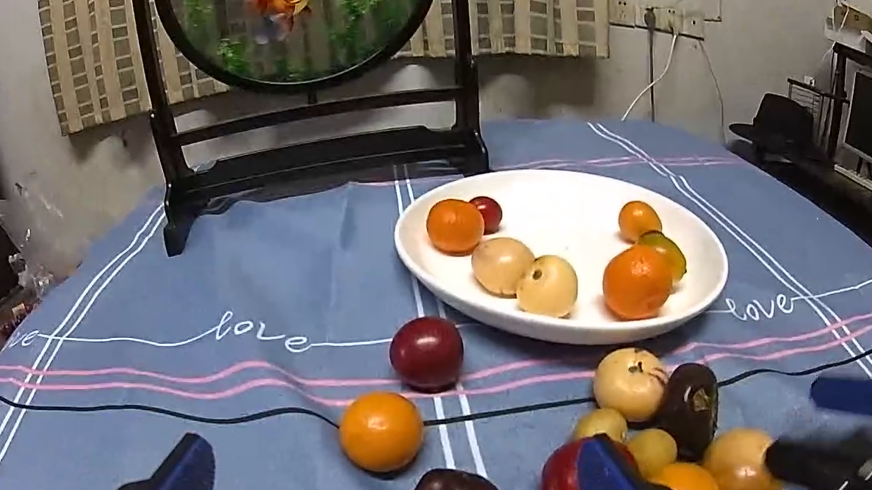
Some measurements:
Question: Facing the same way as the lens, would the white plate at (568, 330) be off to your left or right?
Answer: right

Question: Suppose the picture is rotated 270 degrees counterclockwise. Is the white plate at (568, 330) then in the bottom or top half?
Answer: bottom

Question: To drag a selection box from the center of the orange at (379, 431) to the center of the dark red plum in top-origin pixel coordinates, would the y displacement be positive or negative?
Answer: negative

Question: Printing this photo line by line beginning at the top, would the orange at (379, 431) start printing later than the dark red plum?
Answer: yes

